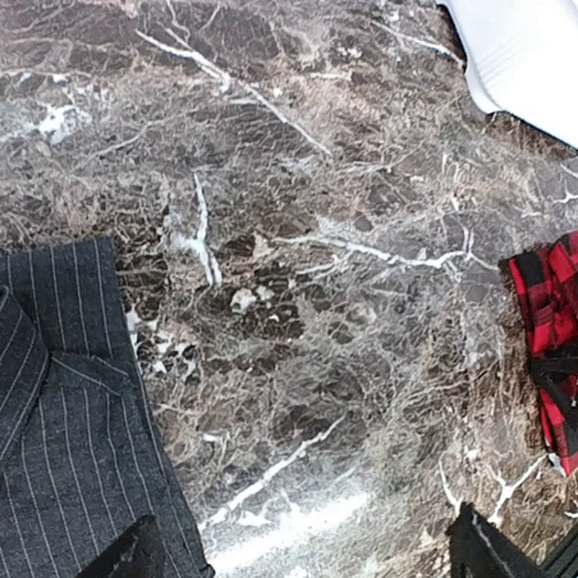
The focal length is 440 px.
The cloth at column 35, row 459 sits 14.6 centimetres from the gripper's fingertips.
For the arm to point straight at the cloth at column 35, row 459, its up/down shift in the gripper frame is 4.7 centimetres down.
